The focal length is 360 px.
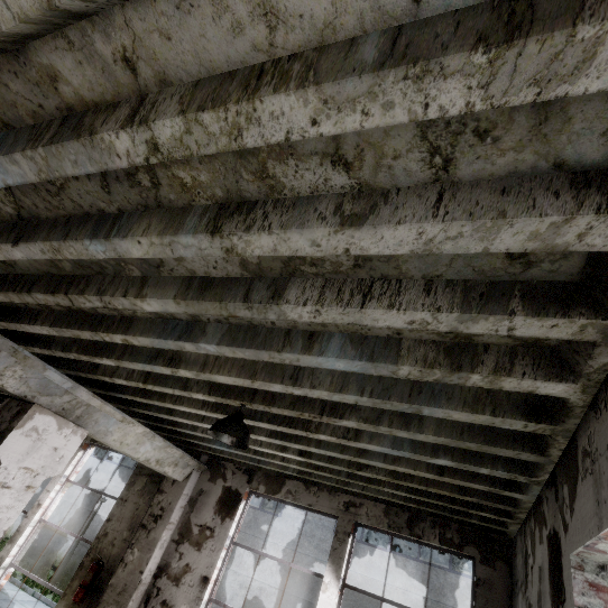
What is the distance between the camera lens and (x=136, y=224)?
6.79ft

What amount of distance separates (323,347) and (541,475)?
2084 millimetres

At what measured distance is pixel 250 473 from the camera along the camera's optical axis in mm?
6400

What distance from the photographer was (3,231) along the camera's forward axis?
2678 mm

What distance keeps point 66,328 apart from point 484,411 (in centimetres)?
377

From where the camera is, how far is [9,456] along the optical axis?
4.02m

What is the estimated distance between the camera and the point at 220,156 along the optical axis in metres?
1.63

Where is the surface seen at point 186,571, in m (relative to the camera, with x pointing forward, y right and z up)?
(5.67, -1.85, -4.27)

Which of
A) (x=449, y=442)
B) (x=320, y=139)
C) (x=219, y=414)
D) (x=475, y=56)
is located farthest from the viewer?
(x=219, y=414)

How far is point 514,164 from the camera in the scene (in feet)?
4.03

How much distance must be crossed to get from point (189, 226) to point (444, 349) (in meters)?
1.58

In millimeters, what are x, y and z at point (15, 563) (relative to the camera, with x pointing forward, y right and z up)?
(6948, -5475, -4956)

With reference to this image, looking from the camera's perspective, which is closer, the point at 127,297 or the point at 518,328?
the point at 518,328

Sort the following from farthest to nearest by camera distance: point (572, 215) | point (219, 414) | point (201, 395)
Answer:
point (219, 414), point (201, 395), point (572, 215)

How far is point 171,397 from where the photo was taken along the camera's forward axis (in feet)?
15.3

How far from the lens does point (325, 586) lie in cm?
492

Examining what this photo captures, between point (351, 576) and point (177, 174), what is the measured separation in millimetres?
15695

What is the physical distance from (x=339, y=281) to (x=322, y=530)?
610 inches

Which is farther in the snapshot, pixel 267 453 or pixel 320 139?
pixel 267 453

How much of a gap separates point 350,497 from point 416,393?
3.93 metres

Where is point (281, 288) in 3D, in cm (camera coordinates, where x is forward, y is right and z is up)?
(212, -13, 8)

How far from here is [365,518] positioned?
5315 millimetres

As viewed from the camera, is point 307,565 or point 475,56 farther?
point 307,565
